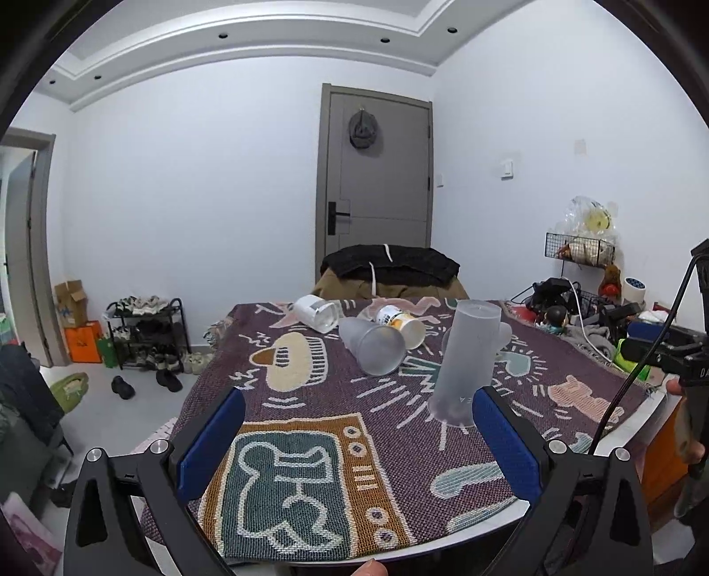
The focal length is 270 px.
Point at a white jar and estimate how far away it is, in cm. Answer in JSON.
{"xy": [317, 313], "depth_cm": 58.1}
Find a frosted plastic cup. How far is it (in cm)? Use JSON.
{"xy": [465, 359], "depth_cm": 29.9}
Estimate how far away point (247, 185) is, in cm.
163.4
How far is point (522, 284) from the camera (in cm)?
116.0
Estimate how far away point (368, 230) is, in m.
1.931
